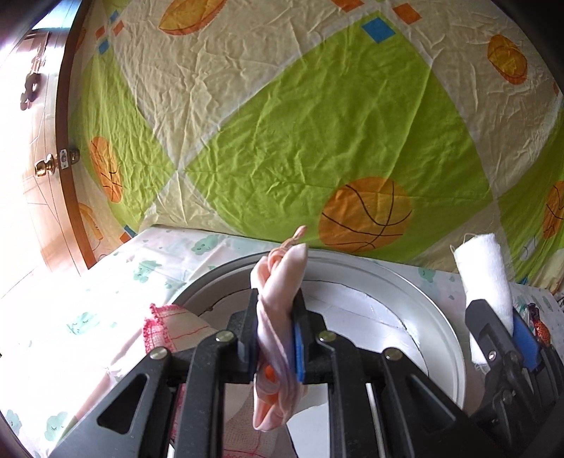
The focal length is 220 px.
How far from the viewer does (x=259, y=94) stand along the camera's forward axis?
249mm

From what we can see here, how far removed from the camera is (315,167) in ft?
0.935

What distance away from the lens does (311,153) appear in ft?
0.907

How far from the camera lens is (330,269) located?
0.897 feet

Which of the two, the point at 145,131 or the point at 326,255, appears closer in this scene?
the point at 326,255

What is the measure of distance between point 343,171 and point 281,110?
121 millimetres

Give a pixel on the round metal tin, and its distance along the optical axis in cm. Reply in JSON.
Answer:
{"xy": [437, 338], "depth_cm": 15.7}

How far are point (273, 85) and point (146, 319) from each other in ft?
0.995

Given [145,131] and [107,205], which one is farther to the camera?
[107,205]

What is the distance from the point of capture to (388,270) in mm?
229

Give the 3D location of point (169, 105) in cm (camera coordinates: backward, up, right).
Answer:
(-27.8, 22.7, -17.8)

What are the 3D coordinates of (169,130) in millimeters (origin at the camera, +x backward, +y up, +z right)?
(-301, 188, -182)

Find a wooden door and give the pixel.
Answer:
[39,169]

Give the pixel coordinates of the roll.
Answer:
(483, 268)

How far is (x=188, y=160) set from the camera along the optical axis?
32.4 centimetres

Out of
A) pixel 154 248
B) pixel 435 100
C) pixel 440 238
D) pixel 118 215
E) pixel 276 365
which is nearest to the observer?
pixel 276 365

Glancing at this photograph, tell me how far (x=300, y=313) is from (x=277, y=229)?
10.68 inches

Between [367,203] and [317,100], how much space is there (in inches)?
6.37

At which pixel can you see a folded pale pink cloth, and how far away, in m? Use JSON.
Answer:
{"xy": [279, 282], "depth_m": 0.102}

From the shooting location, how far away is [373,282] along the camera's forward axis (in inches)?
9.86

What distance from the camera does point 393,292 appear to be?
229mm
